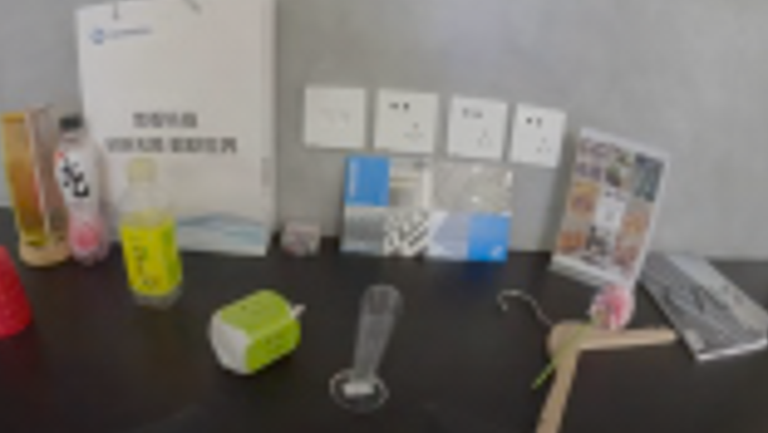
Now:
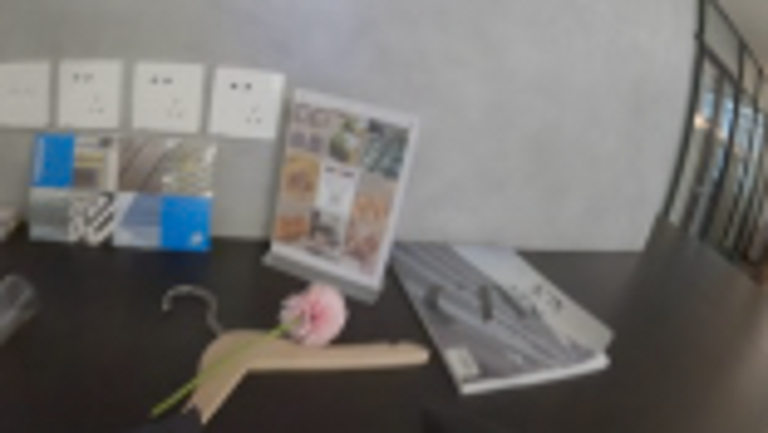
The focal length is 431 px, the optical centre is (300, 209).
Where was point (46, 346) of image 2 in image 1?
[421, 345]
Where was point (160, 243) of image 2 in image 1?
[466, 255]
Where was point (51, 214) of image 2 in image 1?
[366, 228]
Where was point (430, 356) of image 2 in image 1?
[677, 336]
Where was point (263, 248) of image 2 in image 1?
[545, 258]
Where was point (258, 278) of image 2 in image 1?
[546, 282]
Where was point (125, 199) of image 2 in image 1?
[439, 216]
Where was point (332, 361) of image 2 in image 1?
[629, 341]
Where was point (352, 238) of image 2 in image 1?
[618, 249]
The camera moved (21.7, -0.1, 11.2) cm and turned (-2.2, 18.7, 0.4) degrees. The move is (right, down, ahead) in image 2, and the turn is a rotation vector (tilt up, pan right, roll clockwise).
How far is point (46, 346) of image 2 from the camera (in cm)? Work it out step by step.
Same point in image 1: (421, 345)
Lens distortion: too large to triangulate
Depth ≈ 33.1 cm
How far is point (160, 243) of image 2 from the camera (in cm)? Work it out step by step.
Same point in image 1: (466, 255)
Lens distortion: too large to triangulate
Depth ≈ 52.8 cm
